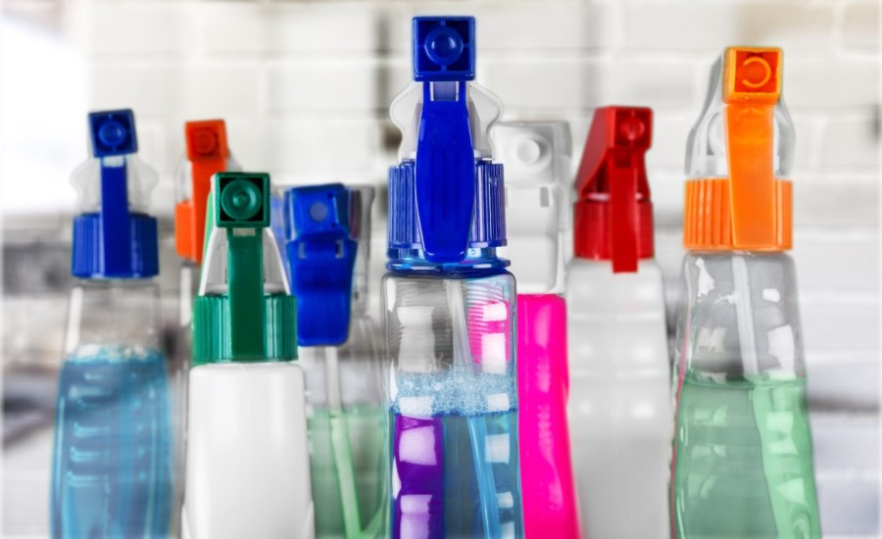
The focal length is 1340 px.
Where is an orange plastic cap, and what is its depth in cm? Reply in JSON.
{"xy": [750, 165], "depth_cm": 58.7}
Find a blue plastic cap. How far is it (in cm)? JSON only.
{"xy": [114, 217], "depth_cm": 62.1}
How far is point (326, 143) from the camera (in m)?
0.758
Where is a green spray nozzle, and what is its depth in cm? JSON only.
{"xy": [244, 278], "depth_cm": 55.2}
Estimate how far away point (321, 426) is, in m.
0.637
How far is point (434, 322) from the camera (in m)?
0.561
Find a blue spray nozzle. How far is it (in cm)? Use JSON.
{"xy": [446, 156], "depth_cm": 54.2}
